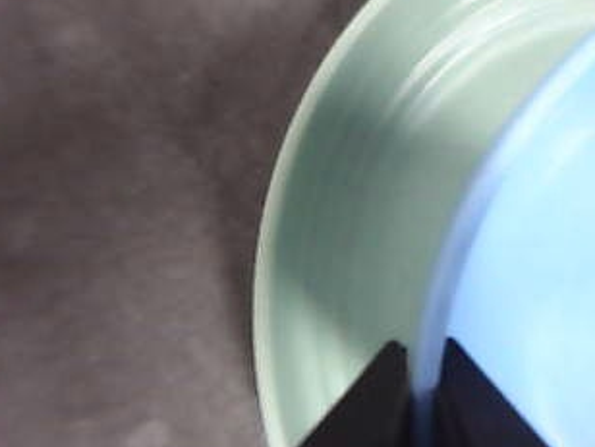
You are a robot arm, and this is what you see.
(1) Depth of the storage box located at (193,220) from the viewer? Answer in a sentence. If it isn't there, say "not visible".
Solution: not visible
